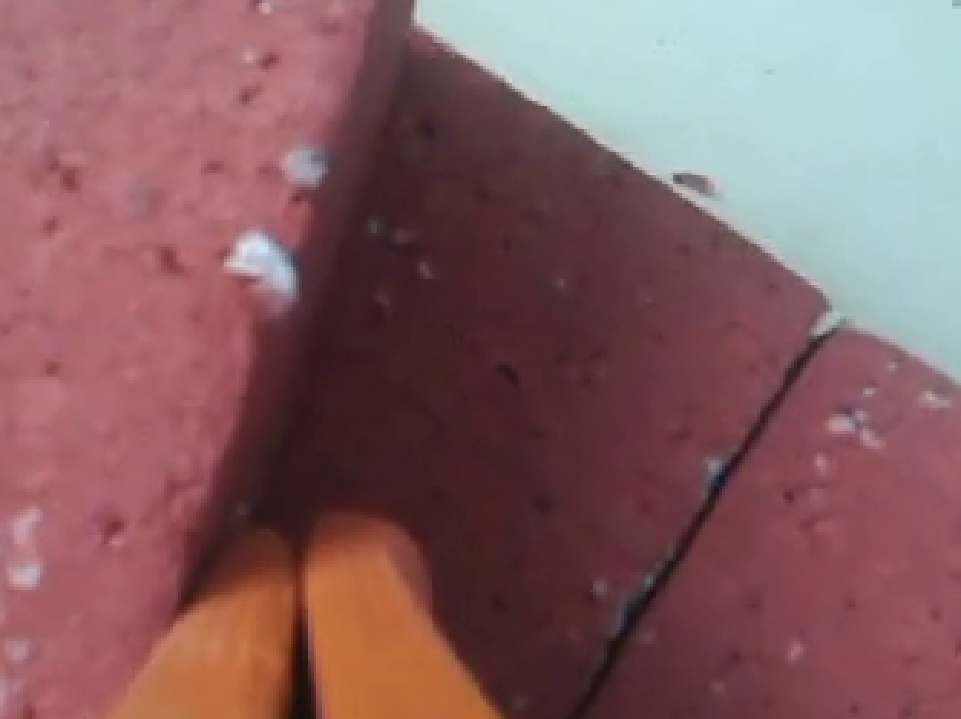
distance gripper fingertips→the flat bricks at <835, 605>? About 6.2cm straight-line.
